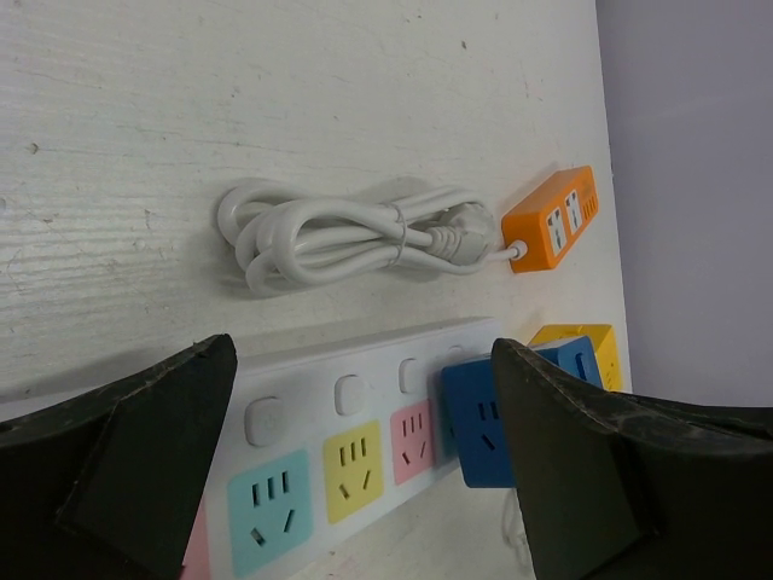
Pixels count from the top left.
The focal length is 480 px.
the location of the orange power strip seen at (557, 212) relative to the yellow cube seen at (602, 332), in camera left/right, up/down, forward/back: 0.037 m left, 0.098 m up and 0.001 m back
With the orange power strip seen at (557, 212) as reference, camera depth of the white power strip seen at (344, 423): closer.
The orange power strip seen at (557, 212) is placed, relative to the white power strip seen at (344, 423), to the right in this shot.
The answer for where the white power strip seen at (344, 423) is vertically in the image relative to the yellow cube seen at (602, 332) is down.
